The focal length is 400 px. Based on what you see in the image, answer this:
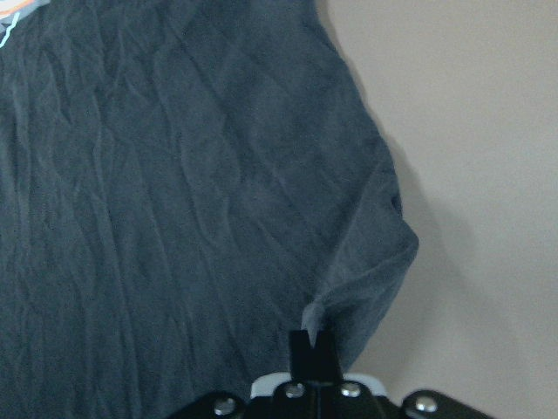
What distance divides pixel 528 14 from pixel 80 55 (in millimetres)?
402

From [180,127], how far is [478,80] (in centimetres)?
22.3

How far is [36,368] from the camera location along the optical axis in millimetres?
307

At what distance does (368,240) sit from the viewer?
0.24 m

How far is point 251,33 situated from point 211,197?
0.14 meters

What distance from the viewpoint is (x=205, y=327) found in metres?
0.28

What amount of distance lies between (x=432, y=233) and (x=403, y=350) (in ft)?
0.24

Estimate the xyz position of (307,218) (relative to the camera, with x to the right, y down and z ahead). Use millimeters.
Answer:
(19, 7, 275)

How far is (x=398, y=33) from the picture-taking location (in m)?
0.29

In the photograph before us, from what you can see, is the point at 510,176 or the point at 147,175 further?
the point at 147,175

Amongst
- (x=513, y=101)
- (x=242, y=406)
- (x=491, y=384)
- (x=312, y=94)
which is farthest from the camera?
(x=312, y=94)

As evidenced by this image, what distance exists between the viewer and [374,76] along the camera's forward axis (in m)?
0.29

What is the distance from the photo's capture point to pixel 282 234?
0.28 m

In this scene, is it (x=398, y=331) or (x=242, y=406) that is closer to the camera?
(x=242, y=406)

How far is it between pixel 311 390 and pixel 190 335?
0.19m

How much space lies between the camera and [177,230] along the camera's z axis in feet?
0.99

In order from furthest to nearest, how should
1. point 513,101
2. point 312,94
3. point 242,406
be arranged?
1. point 312,94
2. point 513,101
3. point 242,406

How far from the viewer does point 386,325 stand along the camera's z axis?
0.25m

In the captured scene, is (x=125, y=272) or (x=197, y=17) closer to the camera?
(x=125, y=272)

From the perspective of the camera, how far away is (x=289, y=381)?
116 mm

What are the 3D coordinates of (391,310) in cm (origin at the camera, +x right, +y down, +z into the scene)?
(7.0, 6.4, 25.4)

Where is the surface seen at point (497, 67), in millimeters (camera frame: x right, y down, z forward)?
(144, -93, 267)

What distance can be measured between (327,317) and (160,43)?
12.12 inches
